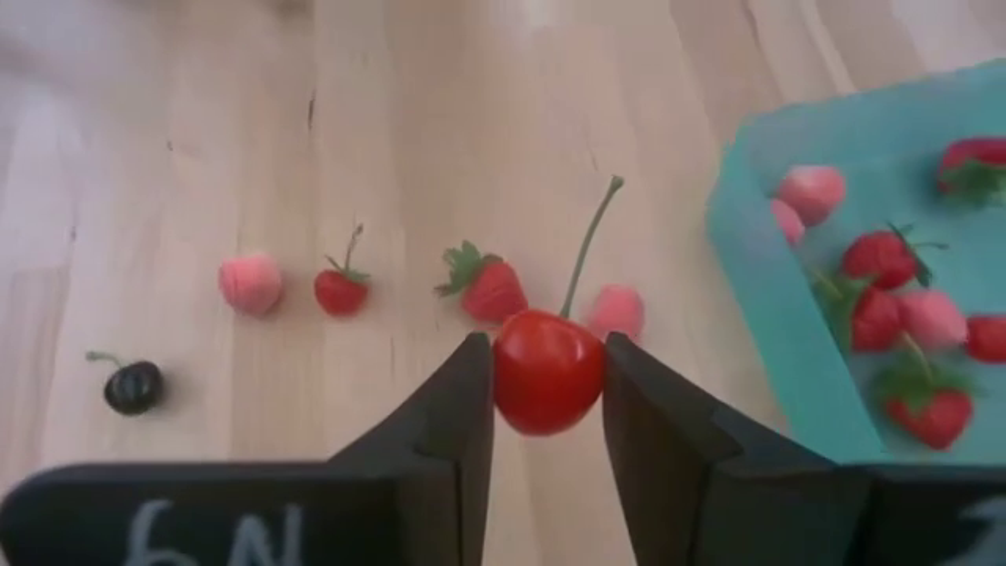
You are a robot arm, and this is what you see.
1. I'm curious, is the pinkish fruit near (811, 189) narrower than 5 centimeters?
yep
2. Toward the red strawberry near (483, 275): must the dark cherry shift left or right in the frame?
right
3. Which way across the photo must the pinkish fruit near (811, 189) be dragged so that it reaches the dark cherry? Answer right or left.
left
4. To get to the red strawberry near (483, 275), does the dark cherry need to travel up or down in the frame?
up
